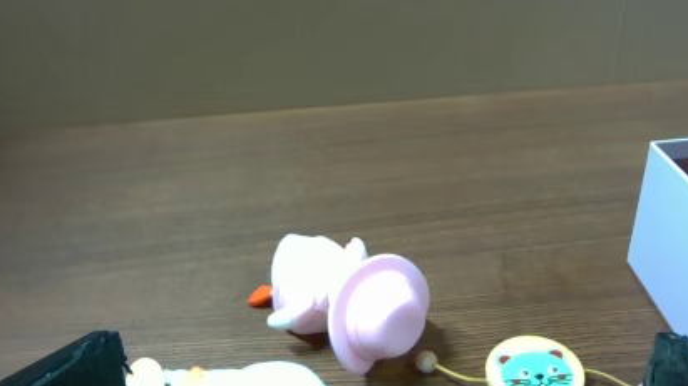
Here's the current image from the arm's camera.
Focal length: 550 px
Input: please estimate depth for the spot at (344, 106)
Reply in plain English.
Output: The depth of the spot at (344, 106) is 24.5 in.
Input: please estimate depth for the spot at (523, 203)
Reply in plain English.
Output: The depth of the spot at (523, 203) is 16.7 in.
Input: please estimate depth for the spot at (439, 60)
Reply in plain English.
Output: The depth of the spot at (439, 60) is 23.3 in.
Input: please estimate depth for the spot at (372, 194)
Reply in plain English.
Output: The depth of the spot at (372, 194) is 18.1 in.
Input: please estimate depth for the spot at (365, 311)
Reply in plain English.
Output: The depth of the spot at (365, 311) is 11.0 in.
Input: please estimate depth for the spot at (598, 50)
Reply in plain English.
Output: The depth of the spot at (598, 50) is 22.6 in.
